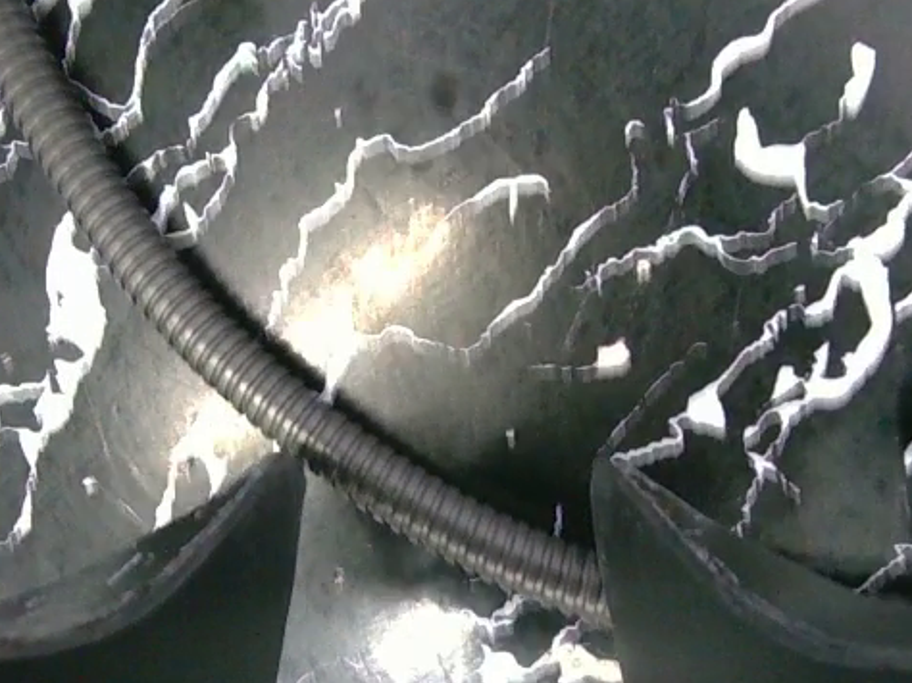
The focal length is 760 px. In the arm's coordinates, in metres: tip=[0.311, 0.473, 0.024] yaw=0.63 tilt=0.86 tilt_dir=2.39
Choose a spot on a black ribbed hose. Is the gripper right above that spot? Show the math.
Black ribbed hose: pixel (497, 549)
Where the gripper would land: (452, 466)
Offset right in the image: about 0.010 m
Offset up in the image: about -0.015 m
Image right, in the arm's axes = (cos(yaw), sin(yaw)) = (cos(0.63), sin(0.63)) = (0.808, 0.589)
Image up, in the arm's axes = (-sin(yaw), cos(yaw)) = (-0.589, 0.808)
Move = offset right * image right + offset up * image up = 0.010 * (0.808, 0.589) + (-0.015) * (-0.589, 0.808) = (0.017, -0.006) m
New position = tip + move = (0.311, 0.473) + (0.017, -0.006) = (0.328, 0.467) m
Length of the move = sqrt(0.017^2 + (-0.006)^2) = 0.018 m
Lined up (within 0.02 m)? 0.018 < 0.02, so yes
